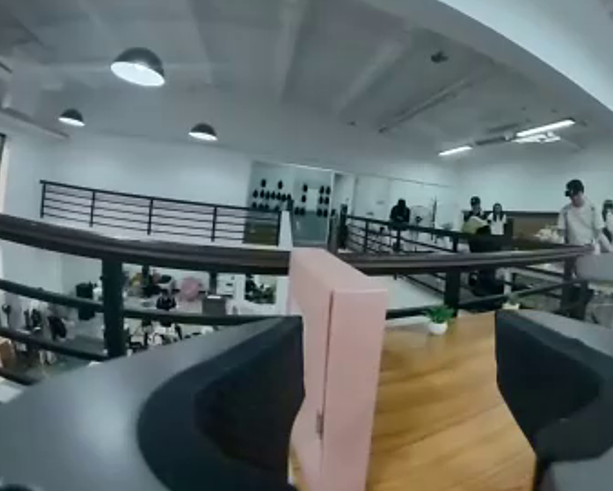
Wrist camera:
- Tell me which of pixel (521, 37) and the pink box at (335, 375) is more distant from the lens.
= pixel (521, 37)
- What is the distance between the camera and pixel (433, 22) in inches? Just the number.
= 37.4
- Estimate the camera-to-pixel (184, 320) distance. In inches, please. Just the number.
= 37.2
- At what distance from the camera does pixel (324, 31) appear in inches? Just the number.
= 119.7
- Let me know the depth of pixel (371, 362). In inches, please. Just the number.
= 11.2
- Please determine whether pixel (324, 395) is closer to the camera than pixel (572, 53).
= Yes.
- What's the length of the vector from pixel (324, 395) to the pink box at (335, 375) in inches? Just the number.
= 1.0
